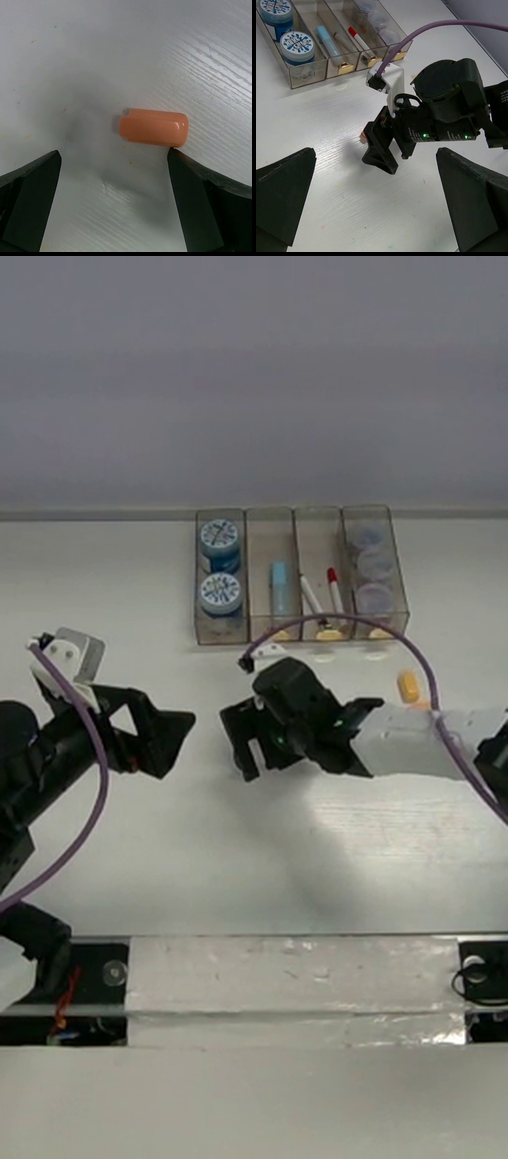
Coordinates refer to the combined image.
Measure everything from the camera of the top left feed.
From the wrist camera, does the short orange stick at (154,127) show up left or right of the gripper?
From what I can see, right.
